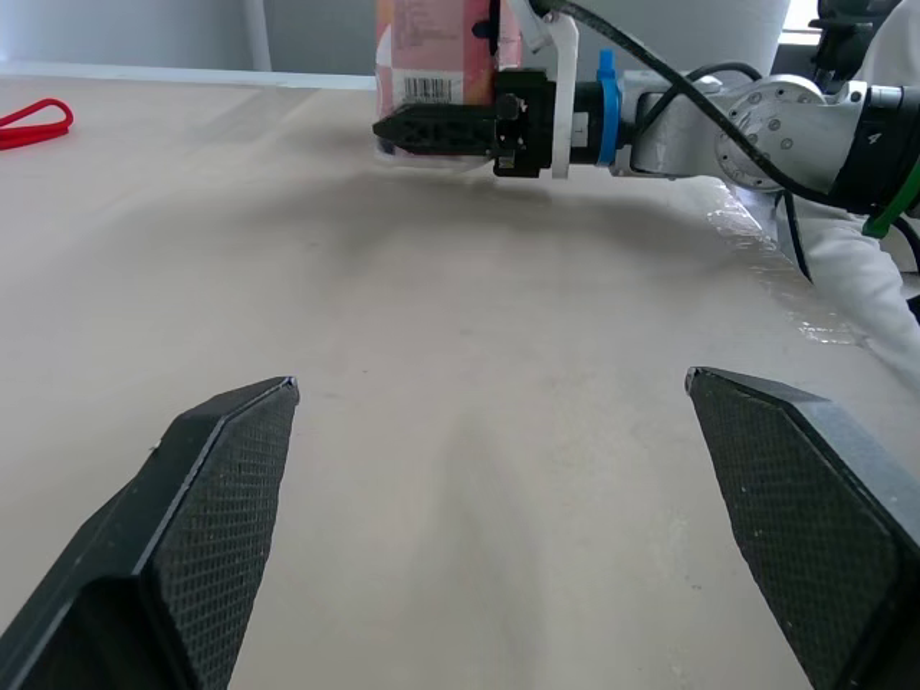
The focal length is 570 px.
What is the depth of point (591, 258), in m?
0.287
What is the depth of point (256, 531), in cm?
8.1
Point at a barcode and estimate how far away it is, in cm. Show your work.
Location: (423, 89)
Edge pixels: (404, 90), (452, 90)
Apparent size = 452 - 404 = 48 px
Physical size ≈ 2.8 cm
Depth = focal length × physical size / apparent size = 570 × 2.8 / 48 = 33.2 cm
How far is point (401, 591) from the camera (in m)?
0.134
